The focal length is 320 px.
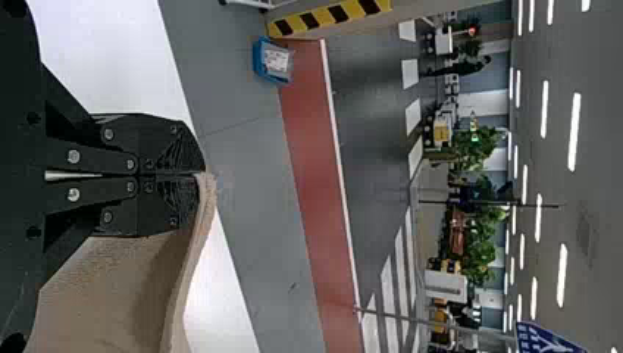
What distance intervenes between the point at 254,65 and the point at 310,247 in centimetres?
147.8

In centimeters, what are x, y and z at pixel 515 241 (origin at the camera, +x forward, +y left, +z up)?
(986.0, -635.1, -208.4)

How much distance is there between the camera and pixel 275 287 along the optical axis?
7.042 feet

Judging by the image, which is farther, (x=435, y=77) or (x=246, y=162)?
(x=435, y=77)

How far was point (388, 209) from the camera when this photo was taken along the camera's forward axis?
4945 millimetres

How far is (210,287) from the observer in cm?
53.7

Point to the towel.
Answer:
(110, 293)

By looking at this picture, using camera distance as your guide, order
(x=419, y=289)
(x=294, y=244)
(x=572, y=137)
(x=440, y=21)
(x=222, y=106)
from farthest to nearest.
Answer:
1. (x=440, y=21)
2. (x=419, y=289)
3. (x=572, y=137)
4. (x=294, y=244)
5. (x=222, y=106)

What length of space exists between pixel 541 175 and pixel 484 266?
127.86 inches

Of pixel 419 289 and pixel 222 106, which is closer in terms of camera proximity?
pixel 222 106

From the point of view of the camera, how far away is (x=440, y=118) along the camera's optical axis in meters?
8.43

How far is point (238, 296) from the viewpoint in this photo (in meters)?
0.60

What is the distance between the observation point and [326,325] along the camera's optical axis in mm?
2883

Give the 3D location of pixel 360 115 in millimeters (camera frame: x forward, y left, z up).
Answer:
(3816, -587, 716)

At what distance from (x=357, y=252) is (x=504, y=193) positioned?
413.4 cm

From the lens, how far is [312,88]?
2.67 m

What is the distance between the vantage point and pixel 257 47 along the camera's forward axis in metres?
1.91

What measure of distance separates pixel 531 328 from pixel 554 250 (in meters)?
4.26
